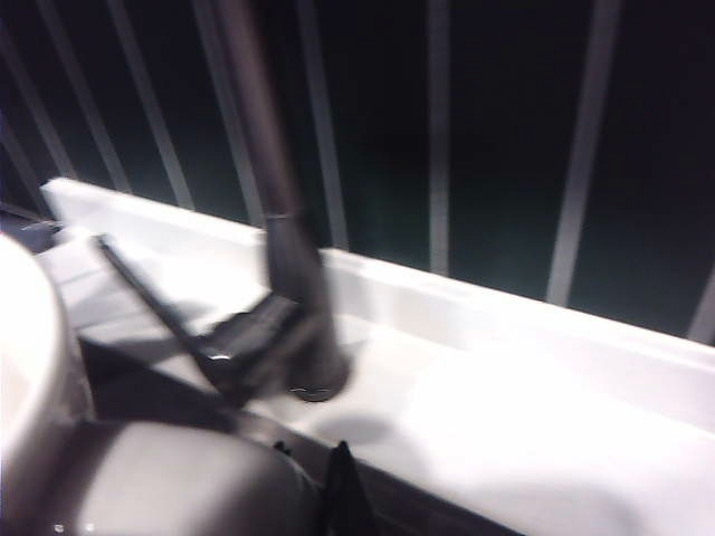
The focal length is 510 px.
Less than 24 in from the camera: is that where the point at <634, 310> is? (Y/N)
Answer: Y
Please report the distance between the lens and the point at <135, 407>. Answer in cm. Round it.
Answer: about 35 cm
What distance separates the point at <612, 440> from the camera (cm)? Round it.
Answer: about 31 cm
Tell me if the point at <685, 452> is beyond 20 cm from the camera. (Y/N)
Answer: Y
